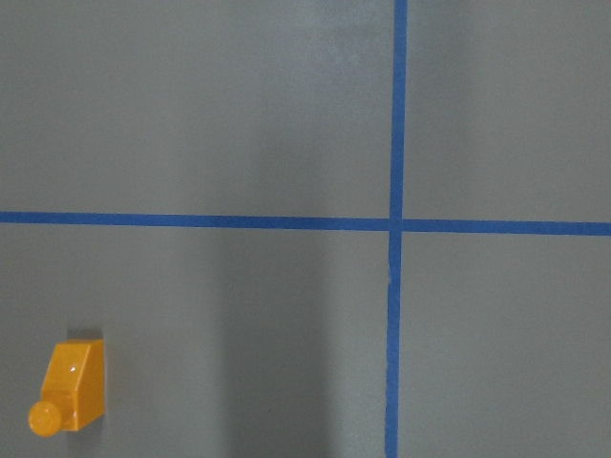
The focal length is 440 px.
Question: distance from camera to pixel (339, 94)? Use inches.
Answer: ~14.0 in

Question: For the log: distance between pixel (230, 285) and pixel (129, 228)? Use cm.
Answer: ~10.0 cm

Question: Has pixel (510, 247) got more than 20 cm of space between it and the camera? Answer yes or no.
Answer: yes

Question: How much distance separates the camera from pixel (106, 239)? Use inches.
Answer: ~14.9 in

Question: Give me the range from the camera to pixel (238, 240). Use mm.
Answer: ~365 mm

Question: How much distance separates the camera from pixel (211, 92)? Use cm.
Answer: ~36.9 cm

